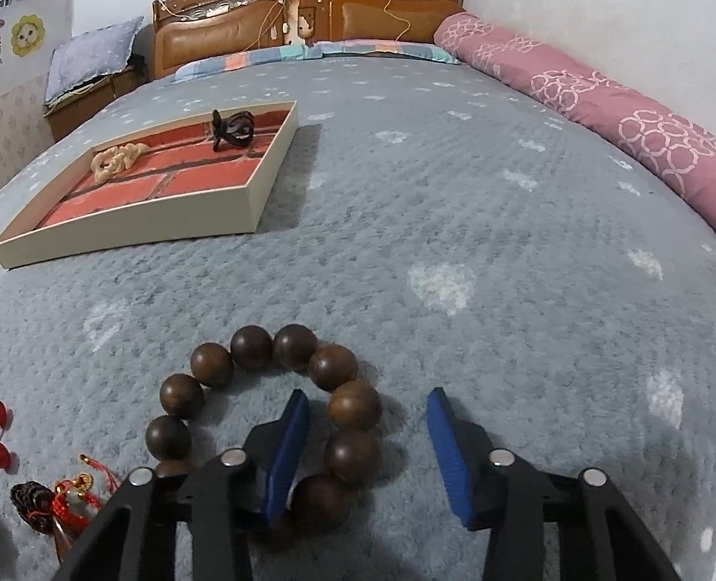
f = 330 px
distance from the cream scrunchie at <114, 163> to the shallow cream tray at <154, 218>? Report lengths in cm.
About 21.2 cm, straight-line.

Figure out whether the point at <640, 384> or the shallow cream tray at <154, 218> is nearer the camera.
The point at <640, 384> is the nearer one.

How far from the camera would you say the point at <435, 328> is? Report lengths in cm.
Depth: 14.7 cm.

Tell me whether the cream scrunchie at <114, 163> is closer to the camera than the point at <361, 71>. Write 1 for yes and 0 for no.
1

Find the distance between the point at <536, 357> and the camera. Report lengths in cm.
Close to 13.2 cm.

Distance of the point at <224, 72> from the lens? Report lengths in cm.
Maybe 105.9 cm.

